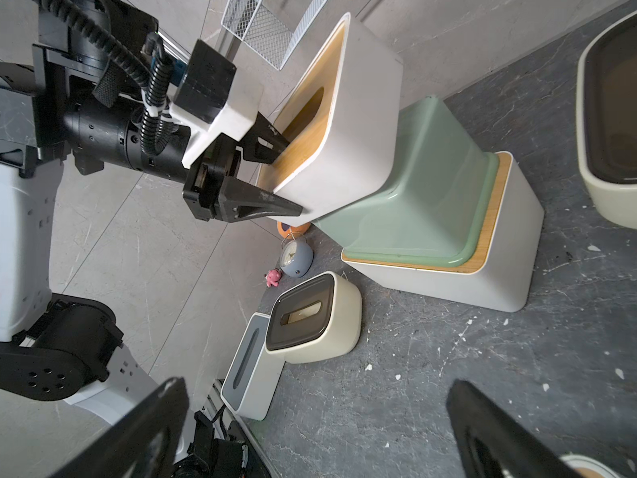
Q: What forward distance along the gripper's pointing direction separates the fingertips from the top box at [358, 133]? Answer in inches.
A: approximately 5.6 in
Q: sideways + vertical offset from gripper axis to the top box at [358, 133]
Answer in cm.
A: right 2.5 cm; up 6.4 cm
